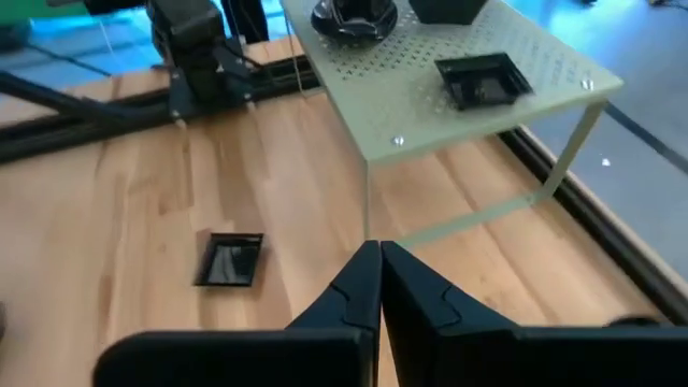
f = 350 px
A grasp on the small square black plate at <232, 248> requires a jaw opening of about 6.0 centimeters.
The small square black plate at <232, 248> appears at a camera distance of 38.0 centimeters.
